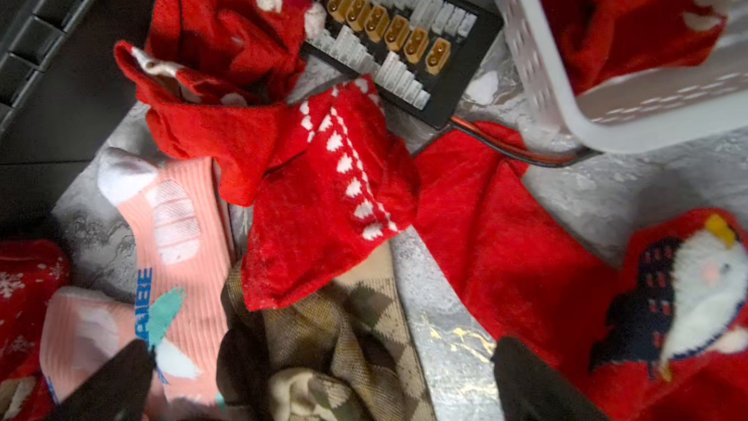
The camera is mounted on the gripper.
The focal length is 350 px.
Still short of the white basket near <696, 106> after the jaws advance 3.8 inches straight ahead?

no

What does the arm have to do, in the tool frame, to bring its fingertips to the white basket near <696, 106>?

4.8 inches to the right, 2.0 inches up, 2.0 inches forward

